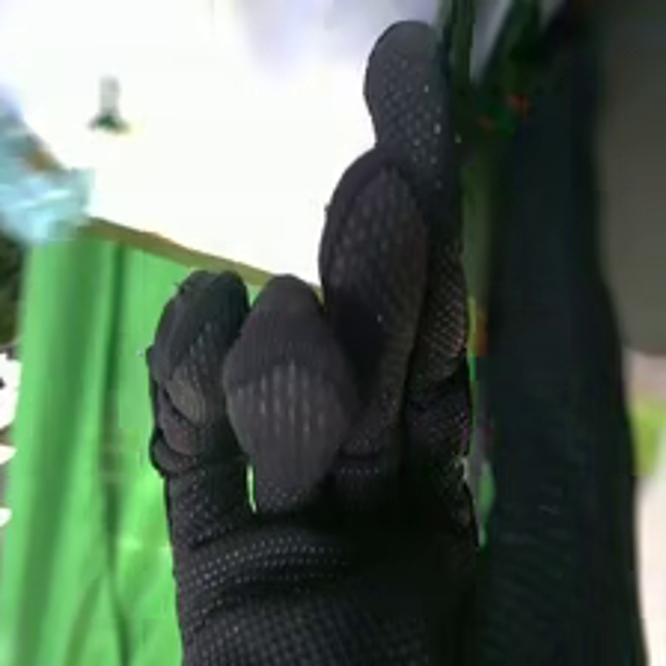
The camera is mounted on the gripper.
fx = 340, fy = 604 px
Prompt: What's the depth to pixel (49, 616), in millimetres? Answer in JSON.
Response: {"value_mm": 1018}

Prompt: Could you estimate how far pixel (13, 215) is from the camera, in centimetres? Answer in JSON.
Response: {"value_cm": 16.3}

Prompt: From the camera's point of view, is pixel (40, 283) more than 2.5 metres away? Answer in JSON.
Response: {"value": false}

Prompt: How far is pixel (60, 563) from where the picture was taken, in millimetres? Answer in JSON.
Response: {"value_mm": 1030}

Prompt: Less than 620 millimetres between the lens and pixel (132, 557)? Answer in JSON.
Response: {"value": false}

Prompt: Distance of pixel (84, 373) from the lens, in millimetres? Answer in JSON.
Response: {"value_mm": 1074}

